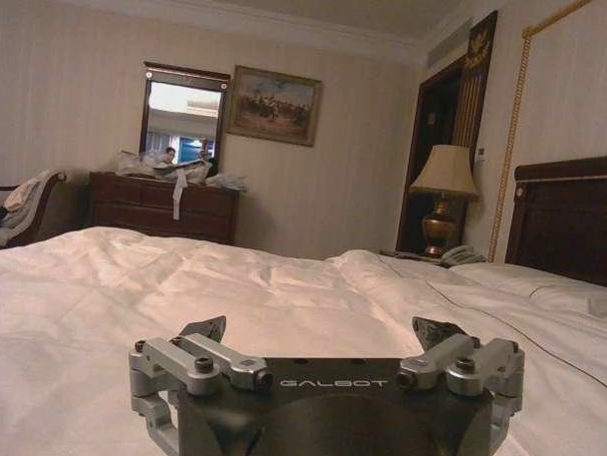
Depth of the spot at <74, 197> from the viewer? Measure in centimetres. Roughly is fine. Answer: Somewhere near 313 centimetres.
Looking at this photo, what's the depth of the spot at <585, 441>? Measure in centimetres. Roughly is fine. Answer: Its depth is about 42 centimetres.
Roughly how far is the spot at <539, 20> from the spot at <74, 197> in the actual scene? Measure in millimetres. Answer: 3436 millimetres
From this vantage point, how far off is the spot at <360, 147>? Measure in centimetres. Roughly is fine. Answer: Maybe 383 centimetres.
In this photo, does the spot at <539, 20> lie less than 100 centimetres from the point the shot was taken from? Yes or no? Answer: no
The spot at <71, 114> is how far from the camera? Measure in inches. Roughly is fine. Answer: Maybe 138 inches.
